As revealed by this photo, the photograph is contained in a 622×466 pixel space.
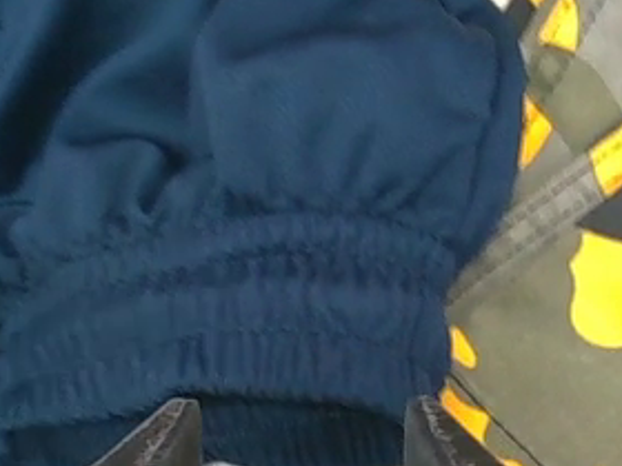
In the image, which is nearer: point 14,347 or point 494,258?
point 494,258

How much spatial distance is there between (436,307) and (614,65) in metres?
0.077

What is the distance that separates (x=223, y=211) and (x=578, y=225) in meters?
0.086

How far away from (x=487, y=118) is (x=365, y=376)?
0.068 m

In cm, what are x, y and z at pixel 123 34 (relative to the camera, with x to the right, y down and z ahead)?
(-5.1, -5.4, 24.5)

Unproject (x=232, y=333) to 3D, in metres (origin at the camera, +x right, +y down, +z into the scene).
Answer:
(-0.018, 0.023, 0.194)

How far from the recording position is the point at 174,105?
0.780 feet

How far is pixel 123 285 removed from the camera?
21.7 centimetres

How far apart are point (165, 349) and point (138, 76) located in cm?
8.2

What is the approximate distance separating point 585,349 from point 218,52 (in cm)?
11.4

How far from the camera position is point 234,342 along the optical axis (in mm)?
193

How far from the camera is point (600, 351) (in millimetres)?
215

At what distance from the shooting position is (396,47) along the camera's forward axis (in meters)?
0.205

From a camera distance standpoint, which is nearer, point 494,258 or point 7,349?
point 494,258

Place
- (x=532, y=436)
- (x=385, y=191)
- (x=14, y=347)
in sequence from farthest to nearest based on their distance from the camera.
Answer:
(x=14, y=347) > (x=532, y=436) > (x=385, y=191)

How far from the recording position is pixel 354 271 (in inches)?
7.37

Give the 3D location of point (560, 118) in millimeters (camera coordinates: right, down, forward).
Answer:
(62, -28, 221)

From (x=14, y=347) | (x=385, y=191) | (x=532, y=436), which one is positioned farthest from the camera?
(x=14, y=347)

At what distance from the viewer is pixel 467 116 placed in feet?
0.662

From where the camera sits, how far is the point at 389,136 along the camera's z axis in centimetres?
19.5

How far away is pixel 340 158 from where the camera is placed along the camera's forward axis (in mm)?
193

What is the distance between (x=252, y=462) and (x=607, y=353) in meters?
0.092
